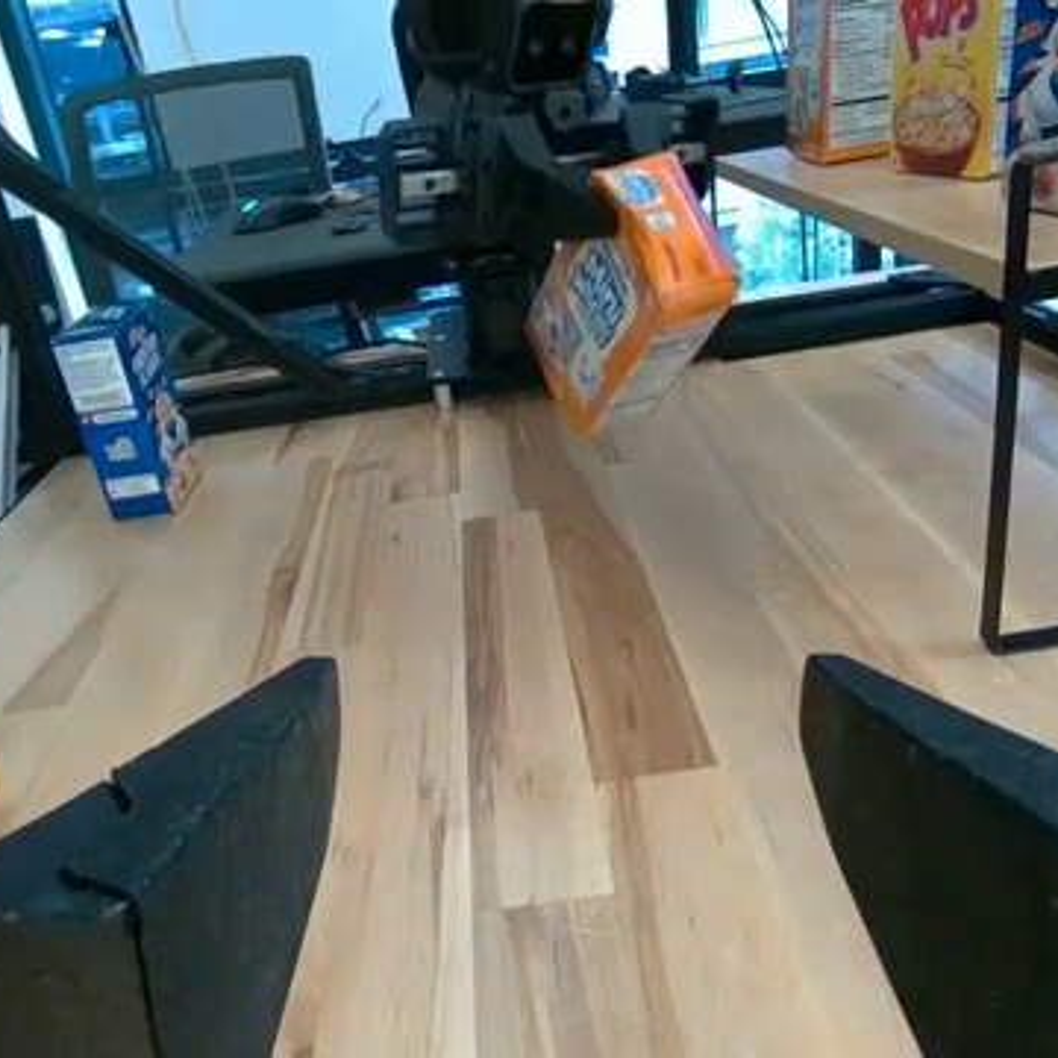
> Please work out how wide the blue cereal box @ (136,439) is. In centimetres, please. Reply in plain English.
A grasp on the blue cereal box @ (136,439) requires a jaw opening of about 6.1 centimetres.
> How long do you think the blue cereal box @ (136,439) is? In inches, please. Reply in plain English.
Physically, the blue cereal box @ (136,439) is about 5.2 inches in length.
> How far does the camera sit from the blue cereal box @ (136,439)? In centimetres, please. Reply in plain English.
The blue cereal box @ (136,439) is at a depth of 58.8 centimetres.
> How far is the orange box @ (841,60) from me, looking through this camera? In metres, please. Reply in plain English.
From the lens, the orange box @ (841,60) is about 0.530 metres away.
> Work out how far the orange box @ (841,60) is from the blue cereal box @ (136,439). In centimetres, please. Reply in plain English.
The Euclidean distance from the orange box @ (841,60) to the blue cereal box @ (136,439) measures 46.8 centimetres.
